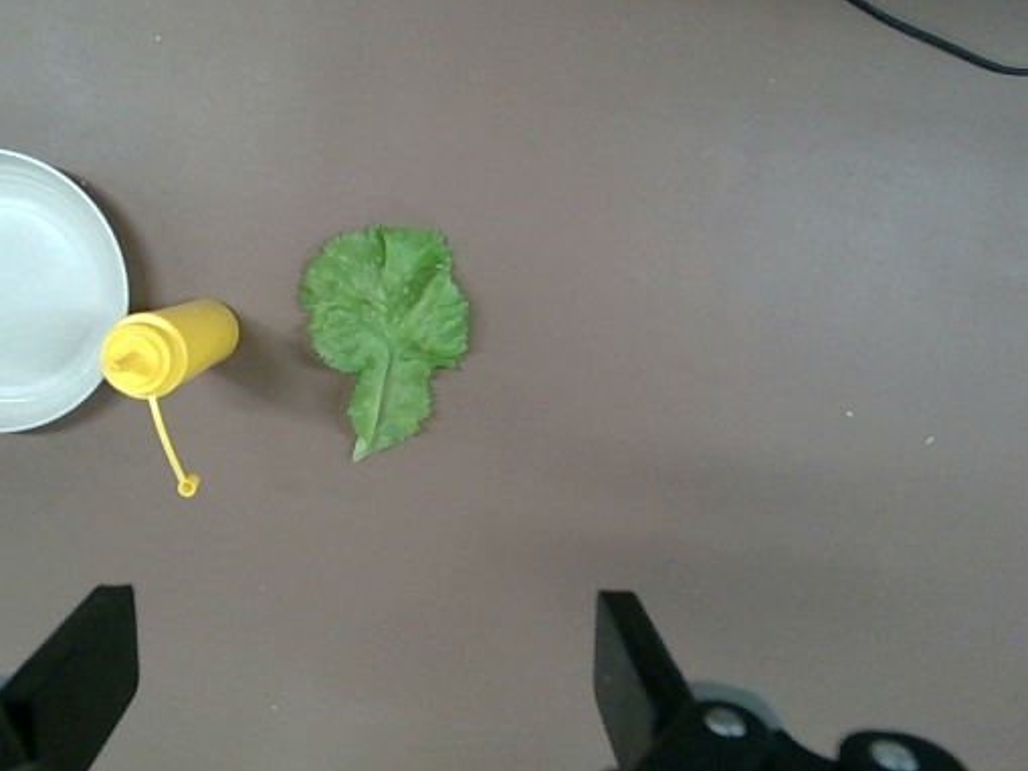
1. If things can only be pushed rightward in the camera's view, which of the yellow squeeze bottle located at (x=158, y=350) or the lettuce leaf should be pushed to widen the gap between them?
the lettuce leaf
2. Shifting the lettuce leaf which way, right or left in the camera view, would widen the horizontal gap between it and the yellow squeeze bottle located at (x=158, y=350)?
right
